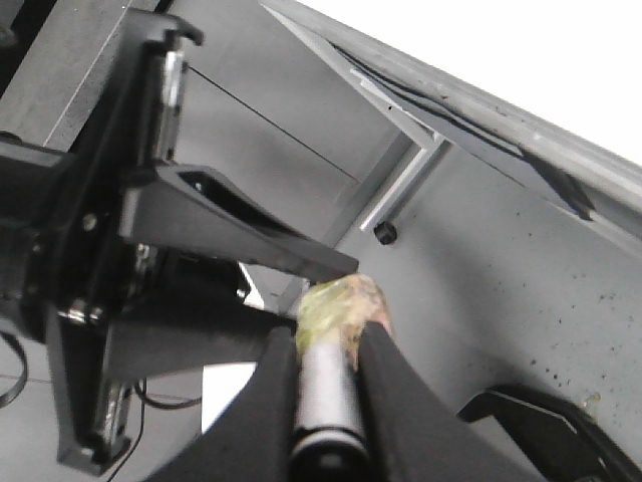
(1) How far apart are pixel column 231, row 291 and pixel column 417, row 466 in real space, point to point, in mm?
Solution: Best guess: 137 millimetres.
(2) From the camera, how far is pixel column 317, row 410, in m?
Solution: Depth: 0.086 metres.
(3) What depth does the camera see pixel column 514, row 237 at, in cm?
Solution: Close to 115.8 centimetres.
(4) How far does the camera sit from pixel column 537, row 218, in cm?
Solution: The depth is 113.4 centimetres.
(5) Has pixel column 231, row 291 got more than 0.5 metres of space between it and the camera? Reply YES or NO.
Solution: NO.
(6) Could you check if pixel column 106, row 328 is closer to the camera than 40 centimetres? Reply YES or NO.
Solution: YES.
